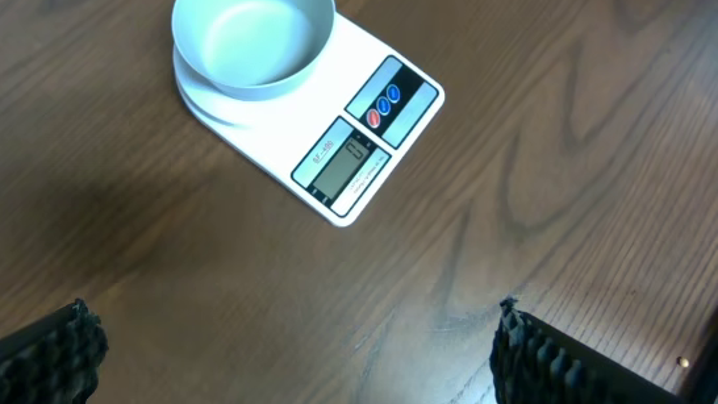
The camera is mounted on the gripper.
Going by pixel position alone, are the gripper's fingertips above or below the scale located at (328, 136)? below
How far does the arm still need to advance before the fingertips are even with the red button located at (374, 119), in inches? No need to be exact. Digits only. 11
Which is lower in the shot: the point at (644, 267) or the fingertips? the fingertips
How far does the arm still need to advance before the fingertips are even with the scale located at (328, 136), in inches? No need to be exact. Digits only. 10
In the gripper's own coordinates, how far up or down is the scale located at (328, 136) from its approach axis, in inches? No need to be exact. 2 down
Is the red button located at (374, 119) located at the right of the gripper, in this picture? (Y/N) Y
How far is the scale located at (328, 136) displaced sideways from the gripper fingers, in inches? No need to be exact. 1 right
